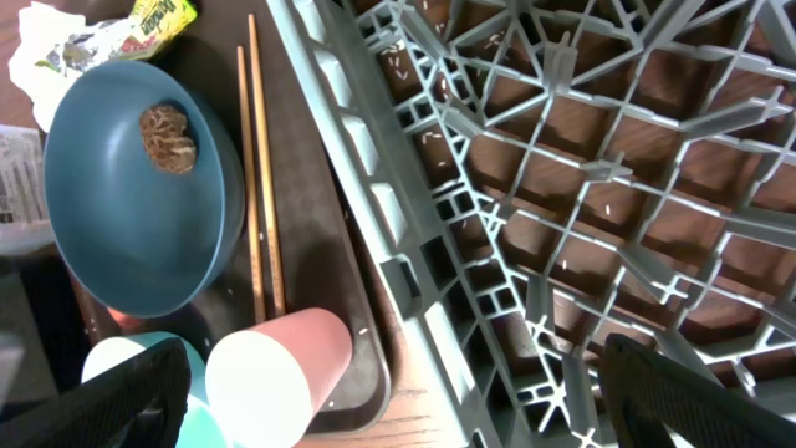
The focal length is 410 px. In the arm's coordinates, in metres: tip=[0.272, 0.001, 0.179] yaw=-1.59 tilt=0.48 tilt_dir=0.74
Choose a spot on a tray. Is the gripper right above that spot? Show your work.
Tray: pixel (319, 261)
Spot straight below the gripper: (488, 255)
Gap right in the image: about -0.132 m
Gap up in the image: about -0.016 m
Image right, in the arm's axes = (cos(yaw), sin(yaw)) = (cos(-1.59), sin(-1.59)) = (-0.019, -1.000)
Image up, in the arm's axes = (-sin(yaw), cos(yaw)) = (1.000, -0.019)
Move = gap right * image right + gap up * image up = -0.132 * (-0.019, -1.000) + (-0.016) * (1.000, -0.019) = (-0.013, 0.132) m
New position = tip + move = (0.272, 0.001) + (-0.013, 0.132) = (0.259, 0.133) m
Distance to move = sqrt((-0.013)^2 + 0.132^2) = 0.133 m
Lined up (within 0.02 m)? 0.133 >= 0.02, so no
